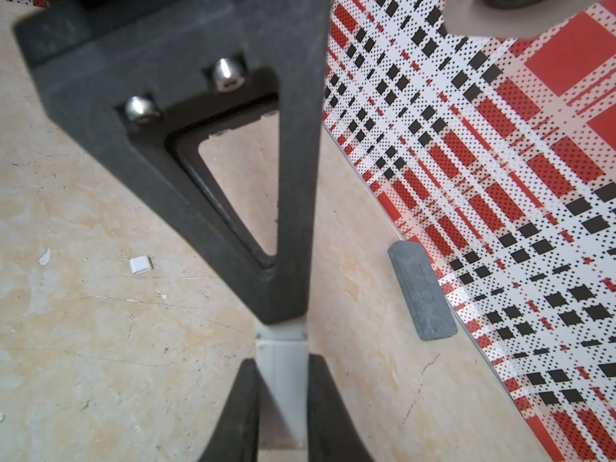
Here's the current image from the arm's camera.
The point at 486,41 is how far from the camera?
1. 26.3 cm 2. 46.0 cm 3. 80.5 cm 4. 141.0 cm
2. 46.0 cm
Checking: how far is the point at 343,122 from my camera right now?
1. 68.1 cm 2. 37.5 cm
1. 68.1 cm
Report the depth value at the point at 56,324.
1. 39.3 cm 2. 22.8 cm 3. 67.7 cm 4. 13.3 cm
2. 22.8 cm
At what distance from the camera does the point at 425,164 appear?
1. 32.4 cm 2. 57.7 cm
2. 57.7 cm
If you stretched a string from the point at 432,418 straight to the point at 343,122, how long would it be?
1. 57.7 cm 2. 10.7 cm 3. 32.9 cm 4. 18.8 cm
1. 57.7 cm
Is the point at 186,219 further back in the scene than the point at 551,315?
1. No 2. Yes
1. No
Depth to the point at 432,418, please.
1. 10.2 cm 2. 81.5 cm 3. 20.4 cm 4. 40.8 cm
4. 40.8 cm
